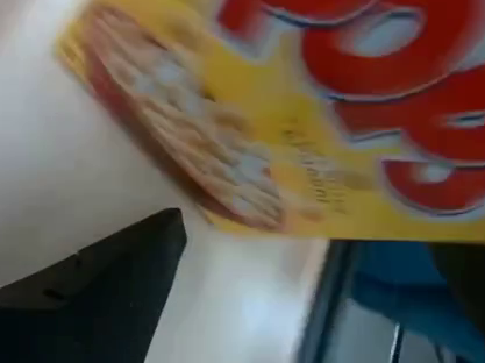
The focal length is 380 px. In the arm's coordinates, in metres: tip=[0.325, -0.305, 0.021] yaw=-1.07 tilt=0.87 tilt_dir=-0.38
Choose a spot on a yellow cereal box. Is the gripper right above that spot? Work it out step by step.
Yellow cereal box: at (370, 90)
Where the gripper would land: (211, 221)
Offset right in the picture ≈ -0.030 m (measured in the arm's xy plane; from this camera angle, the point appears right of the landing spot)
Offset up in the picture ≈ 0.022 m
Picture right, in the arm's axes = (cos(yaw), sin(yaw)) = (cos(-1.07), sin(-1.07)) = (0.480, -0.877)
Picture up, in the arm's axes = (-sin(yaw), cos(yaw)) = (0.877, 0.480)
Move = offset right × picture right + offset up × picture up = -0.030 × (0.480, -0.877) + 0.022 × (0.877, 0.480) = (0.005, 0.037) m
Goal = tip + move = (0.325, -0.305) + (0.005, 0.037) = (0.330, -0.268) m
Distance to move = √(0.005² + 0.037²) = 0.037 m
Lined up (within 0.02 m)? 0.037 ≥ 0.02, so no
